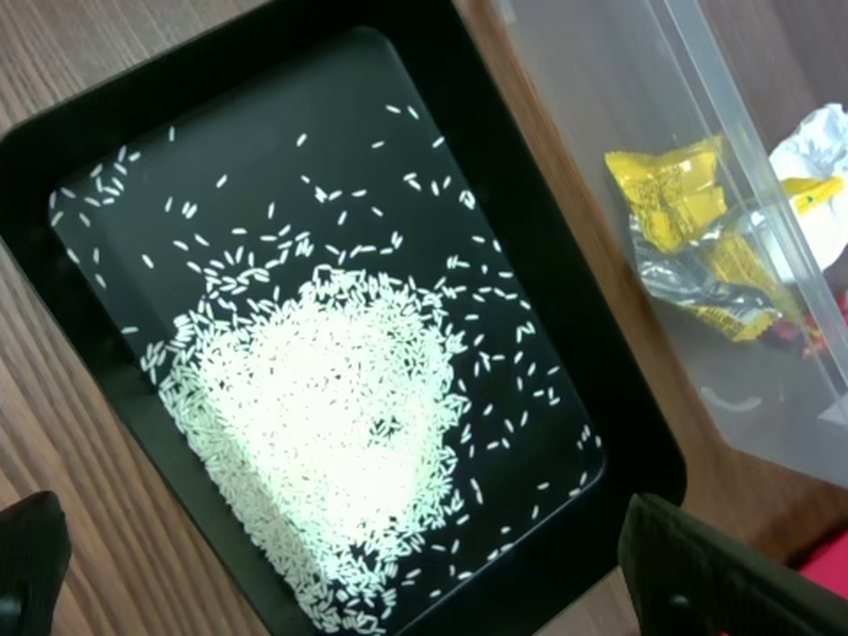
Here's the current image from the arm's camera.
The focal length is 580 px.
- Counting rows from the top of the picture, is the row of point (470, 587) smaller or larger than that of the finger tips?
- larger
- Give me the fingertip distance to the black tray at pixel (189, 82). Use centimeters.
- 18.7cm
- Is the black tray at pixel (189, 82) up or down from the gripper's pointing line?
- up
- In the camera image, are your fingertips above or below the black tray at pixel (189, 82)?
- below
